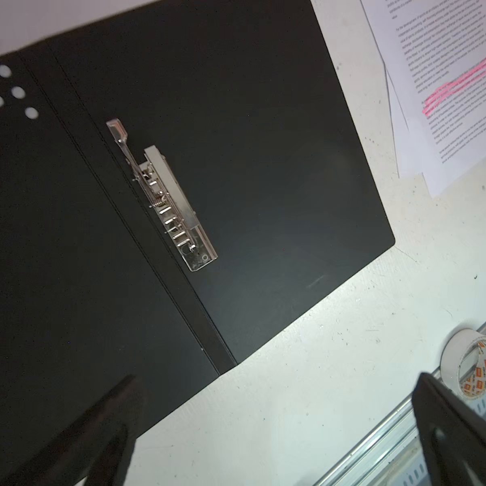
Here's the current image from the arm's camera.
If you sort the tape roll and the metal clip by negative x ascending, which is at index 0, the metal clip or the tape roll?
The tape roll.

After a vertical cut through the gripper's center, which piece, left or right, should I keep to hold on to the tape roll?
Right.

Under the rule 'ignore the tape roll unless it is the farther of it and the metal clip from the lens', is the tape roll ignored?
No.

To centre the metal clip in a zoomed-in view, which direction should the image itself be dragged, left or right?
Right.

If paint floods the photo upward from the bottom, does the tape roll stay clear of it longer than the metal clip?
No.

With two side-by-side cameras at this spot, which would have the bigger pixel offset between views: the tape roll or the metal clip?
The metal clip.

